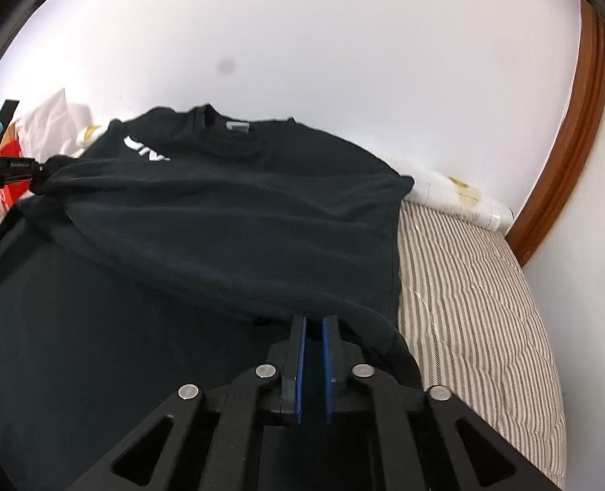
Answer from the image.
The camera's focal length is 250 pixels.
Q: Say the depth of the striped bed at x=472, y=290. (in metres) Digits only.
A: 0.223
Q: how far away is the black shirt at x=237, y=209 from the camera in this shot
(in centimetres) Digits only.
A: 21.8
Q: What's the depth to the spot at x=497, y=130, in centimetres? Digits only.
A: 30.6
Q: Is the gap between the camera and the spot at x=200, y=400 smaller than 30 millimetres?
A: no
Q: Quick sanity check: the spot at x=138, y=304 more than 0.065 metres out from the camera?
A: yes
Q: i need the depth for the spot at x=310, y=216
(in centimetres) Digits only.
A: 22.3
